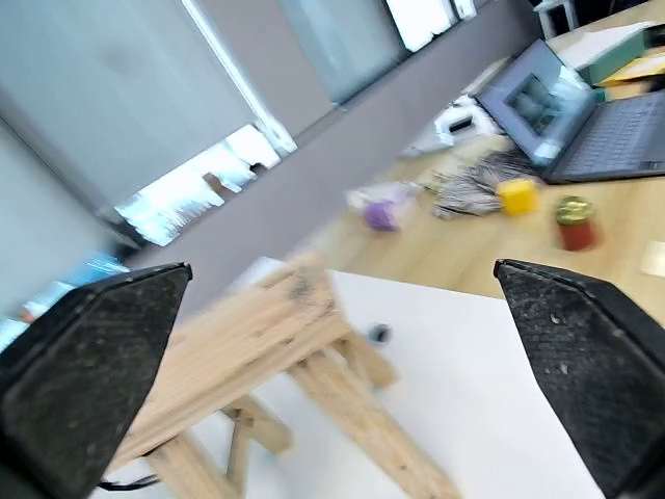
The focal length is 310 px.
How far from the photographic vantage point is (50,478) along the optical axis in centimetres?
5.2

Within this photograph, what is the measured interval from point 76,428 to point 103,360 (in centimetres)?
1.2

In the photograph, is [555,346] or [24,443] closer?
[24,443]

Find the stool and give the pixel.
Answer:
(261, 344)

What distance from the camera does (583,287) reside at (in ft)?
0.215

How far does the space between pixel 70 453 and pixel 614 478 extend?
100 millimetres

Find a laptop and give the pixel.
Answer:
[581,103]

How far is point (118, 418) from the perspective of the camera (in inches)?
2.62

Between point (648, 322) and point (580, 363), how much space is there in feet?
0.049

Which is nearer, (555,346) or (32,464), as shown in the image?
(32,464)

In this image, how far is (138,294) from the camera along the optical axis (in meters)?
0.075

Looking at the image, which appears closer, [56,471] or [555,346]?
[56,471]

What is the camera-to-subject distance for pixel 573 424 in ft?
0.226

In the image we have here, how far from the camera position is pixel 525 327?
0.086 metres

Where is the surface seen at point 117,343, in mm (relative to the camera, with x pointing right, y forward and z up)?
(-47, 68, -18)

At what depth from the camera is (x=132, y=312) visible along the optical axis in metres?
0.073

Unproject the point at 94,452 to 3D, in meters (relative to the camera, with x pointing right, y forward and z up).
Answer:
(-0.047, 0.060, -0.037)

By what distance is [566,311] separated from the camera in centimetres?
6.9
